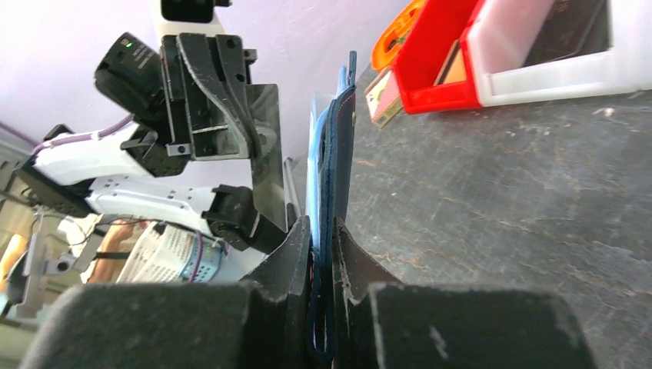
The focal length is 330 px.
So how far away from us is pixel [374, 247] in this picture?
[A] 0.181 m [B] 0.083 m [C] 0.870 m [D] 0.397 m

[D]

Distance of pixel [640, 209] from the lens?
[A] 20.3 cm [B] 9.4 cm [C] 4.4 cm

[A]

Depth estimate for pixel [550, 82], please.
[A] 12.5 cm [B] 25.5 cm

[B]

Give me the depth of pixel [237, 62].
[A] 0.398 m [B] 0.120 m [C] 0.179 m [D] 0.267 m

[D]

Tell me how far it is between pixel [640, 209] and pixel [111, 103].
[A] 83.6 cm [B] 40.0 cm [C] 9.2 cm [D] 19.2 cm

[A]

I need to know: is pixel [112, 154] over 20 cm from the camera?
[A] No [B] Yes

[B]

